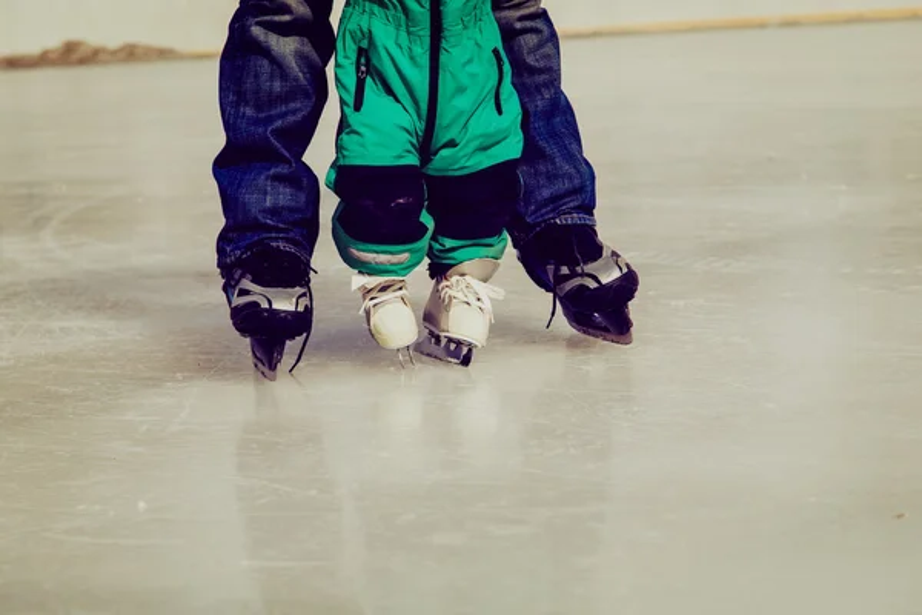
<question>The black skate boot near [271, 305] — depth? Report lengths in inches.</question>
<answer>161 inches</answer>
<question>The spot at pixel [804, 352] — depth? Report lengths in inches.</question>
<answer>164 inches</answer>
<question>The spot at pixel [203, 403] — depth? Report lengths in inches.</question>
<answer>156 inches</answer>
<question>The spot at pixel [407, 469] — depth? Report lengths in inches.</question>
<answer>142 inches</answer>
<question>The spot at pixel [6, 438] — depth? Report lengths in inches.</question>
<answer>150 inches</answer>
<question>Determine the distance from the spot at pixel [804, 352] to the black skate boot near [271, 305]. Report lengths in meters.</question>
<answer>0.86 meters</answer>
